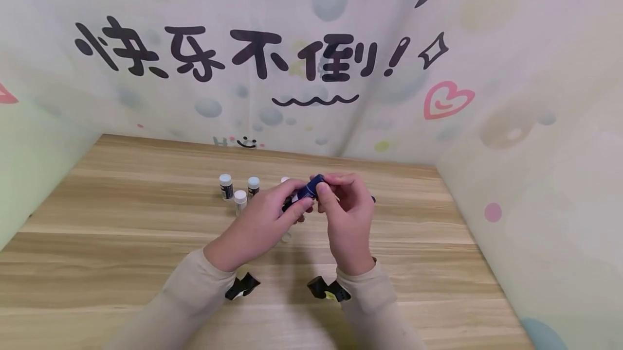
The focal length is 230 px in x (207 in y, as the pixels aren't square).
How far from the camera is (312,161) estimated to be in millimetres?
698

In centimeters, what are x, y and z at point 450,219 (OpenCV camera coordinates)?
(39.0, 13.9, 65.6)

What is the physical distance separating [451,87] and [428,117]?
93 millimetres

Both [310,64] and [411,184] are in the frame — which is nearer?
[310,64]

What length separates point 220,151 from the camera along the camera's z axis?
65.9 cm

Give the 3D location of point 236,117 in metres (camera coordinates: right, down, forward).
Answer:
(-0.192, -0.161, 0.586)

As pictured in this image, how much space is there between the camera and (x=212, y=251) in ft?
0.946

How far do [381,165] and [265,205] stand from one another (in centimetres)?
52.0

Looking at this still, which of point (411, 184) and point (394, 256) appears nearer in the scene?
point (394, 256)

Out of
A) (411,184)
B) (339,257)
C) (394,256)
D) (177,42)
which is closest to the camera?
(339,257)

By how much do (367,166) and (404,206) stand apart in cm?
16.9

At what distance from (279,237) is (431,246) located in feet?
1.504

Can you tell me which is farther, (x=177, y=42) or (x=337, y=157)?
(x=337, y=157)

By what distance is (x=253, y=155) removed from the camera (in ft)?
2.202

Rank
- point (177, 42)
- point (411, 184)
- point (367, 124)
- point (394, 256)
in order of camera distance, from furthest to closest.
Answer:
1. point (411, 184)
2. point (367, 124)
3. point (394, 256)
4. point (177, 42)

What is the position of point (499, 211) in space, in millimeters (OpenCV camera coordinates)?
(454, 99, 563)

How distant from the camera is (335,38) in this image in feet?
1.401

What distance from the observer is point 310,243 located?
0.519 metres

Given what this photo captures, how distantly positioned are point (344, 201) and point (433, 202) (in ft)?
1.481

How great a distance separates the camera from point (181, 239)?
0.465m

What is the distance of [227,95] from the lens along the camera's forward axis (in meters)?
0.528

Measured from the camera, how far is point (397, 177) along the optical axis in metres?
0.715

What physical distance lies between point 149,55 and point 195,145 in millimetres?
281
